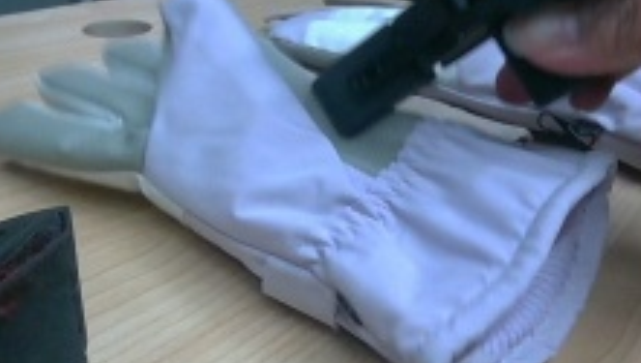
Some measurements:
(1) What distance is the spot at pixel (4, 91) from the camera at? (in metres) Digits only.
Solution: 0.359
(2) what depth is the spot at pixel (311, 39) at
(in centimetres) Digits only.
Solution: 36.3
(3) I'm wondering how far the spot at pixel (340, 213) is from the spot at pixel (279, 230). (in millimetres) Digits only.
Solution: 19
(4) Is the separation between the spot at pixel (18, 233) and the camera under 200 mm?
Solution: yep
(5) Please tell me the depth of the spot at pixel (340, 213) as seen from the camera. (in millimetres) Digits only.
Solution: 190
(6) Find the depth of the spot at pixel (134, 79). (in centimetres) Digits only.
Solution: 26.0
